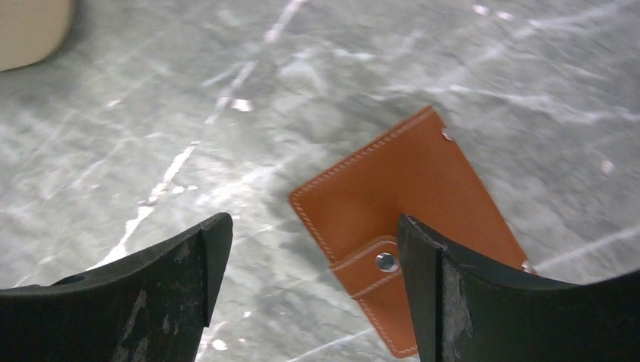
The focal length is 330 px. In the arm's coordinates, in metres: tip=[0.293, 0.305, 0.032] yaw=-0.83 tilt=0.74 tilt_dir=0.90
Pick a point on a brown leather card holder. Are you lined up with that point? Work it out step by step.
Brown leather card holder: pixel (407, 175)
Spot straight below the gripper: (318, 212)
Offset right in the picture ≈ 0.043 m
Offset up in the picture ≈ 0.019 m
Picture right, in the arm's axes = (cos(yaw), sin(yaw)) = (cos(-0.83), sin(-0.83)) = (0.675, -0.738)
Picture up, in the arm's axes = (-sin(yaw), cos(yaw)) = (0.738, 0.675)
Move = offset right × picture right + offset up × picture up = 0.043 × (0.675, -0.738) + 0.019 × (0.738, 0.675) = (0.043, -0.019) m
New position = tip + move = (0.293, 0.305) + (0.043, -0.019) = (0.336, 0.286) m
Distance to move = √(0.043² + (-0.019)²) = 0.047 m
Lined up (within 0.02 m)? 0.047 ≥ 0.02, so no
